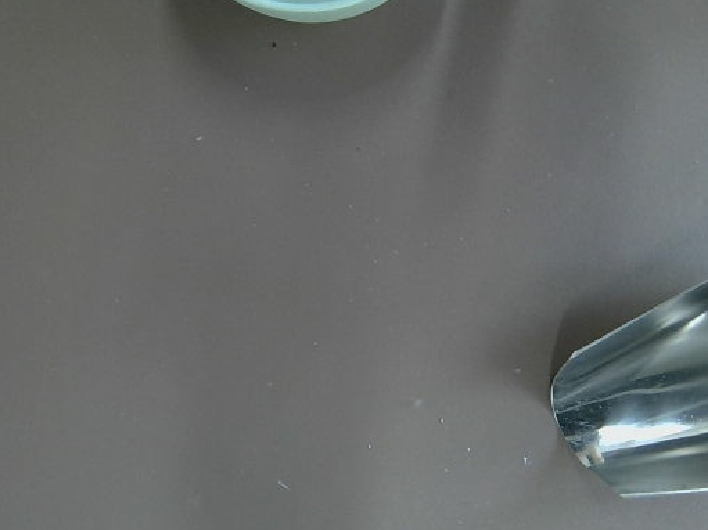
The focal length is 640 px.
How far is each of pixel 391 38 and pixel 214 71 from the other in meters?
0.088

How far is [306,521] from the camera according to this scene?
313mm

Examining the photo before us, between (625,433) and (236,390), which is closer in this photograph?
(625,433)

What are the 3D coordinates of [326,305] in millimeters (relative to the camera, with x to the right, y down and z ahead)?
(-14, 20, 313)

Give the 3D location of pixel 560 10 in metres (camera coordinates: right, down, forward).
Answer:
(0.098, -0.121, 0.305)

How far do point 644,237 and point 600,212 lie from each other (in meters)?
0.024

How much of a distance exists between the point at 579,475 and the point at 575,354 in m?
0.063

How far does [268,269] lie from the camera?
1.034 feet

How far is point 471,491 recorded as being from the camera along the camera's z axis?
1.007 ft

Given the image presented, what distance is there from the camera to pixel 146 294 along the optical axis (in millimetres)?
320

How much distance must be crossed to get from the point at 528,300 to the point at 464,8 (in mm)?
143

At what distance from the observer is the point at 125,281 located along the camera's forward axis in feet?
1.051

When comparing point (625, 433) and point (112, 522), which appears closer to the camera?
point (625, 433)

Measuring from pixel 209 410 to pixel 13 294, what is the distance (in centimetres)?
11.5

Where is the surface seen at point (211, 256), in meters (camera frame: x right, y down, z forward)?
(-0.070, -0.004, 0.317)

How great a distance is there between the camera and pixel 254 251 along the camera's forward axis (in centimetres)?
31.6

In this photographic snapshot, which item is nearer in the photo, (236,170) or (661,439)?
(661,439)

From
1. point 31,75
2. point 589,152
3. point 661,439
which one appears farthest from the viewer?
point 31,75

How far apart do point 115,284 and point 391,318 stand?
0.452ft

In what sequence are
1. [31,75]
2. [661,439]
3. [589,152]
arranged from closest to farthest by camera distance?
[661,439] < [589,152] < [31,75]

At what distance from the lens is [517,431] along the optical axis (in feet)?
1.001

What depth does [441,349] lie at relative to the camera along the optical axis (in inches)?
12.14

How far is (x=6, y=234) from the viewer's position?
32.5cm
